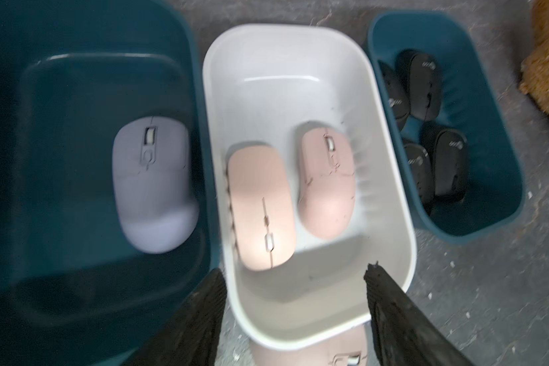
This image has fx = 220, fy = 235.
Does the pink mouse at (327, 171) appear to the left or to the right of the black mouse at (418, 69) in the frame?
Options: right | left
left
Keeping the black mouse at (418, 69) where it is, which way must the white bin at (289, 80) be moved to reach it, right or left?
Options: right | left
right
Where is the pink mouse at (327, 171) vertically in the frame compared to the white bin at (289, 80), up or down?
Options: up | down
down
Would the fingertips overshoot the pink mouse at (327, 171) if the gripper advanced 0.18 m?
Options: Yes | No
Yes
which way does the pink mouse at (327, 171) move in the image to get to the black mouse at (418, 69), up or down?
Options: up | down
up
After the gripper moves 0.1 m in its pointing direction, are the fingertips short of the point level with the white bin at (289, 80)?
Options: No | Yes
Yes
